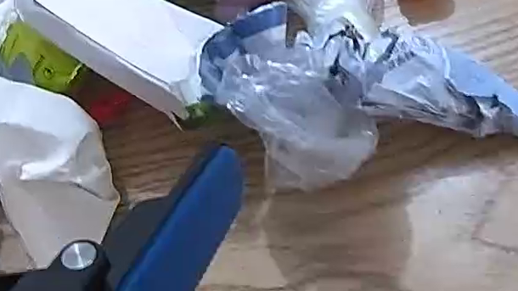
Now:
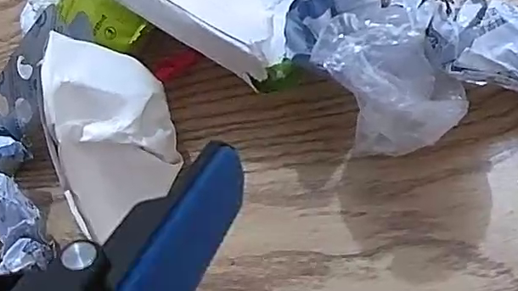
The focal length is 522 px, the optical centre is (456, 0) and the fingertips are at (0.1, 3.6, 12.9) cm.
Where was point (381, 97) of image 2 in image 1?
[286, 136]
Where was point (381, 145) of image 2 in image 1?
[293, 181]
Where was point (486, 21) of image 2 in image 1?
[395, 55]
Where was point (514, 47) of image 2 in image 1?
[424, 81]
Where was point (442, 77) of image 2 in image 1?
[351, 113]
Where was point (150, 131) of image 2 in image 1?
[85, 170]
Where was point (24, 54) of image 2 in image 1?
out of view
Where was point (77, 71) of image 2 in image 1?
[16, 112]
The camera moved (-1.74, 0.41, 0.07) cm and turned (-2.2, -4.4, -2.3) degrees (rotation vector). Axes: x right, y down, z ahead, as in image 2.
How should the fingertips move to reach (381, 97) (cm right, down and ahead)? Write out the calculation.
Match in image 1: (286, 136)
Lens distortion: too large to triangulate
Depth ≈ 14.7 cm
Right of the camera = (x − centre x) × depth / focal length = (381 − 456) × 14.7 / 522 = -2.1 cm
Down from the camera = (y − centre y) × depth / focal length = (97 − 0) × 14.7 / 522 = 2.7 cm
Offset = (right, down, depth) − fingertips = (-2.1, 2.7, 14.7) − (0.1, 3.6, 12.9) = (-2.2, -0.9, 1.8) cm
If I closed now, would that point be between the fingertips? no
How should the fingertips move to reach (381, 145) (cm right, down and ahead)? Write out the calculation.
Match in image 1: (293, 181)
Lens distortion: too large to triangulate
Depth ≈ 15.8 cm
Right of the camera ≈ -2.4 cm
Down from the camera ≈ 4.6 cm
Offset = (right, down, depth) − fingertips = (-2.4, 4.6, 15.8) − (0.1, 3.6, 12.9) = (-2.5, 1.0, 2.9) cm
If I closed now, would that point be between the fingertips? no
